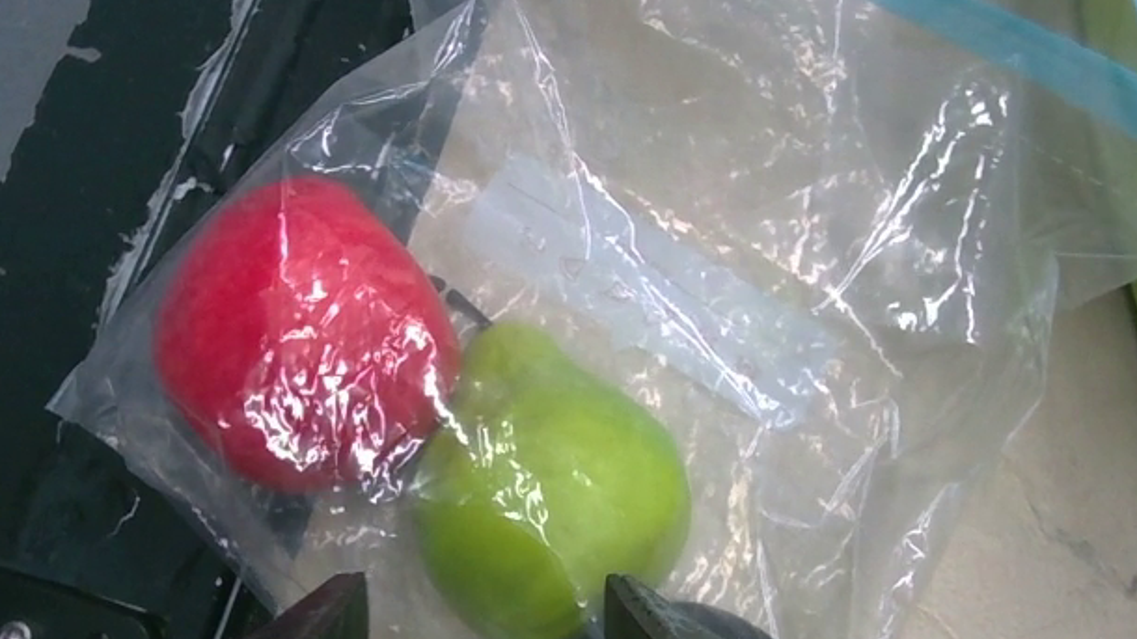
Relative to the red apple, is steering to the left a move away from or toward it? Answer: toward
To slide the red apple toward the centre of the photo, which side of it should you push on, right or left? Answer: left
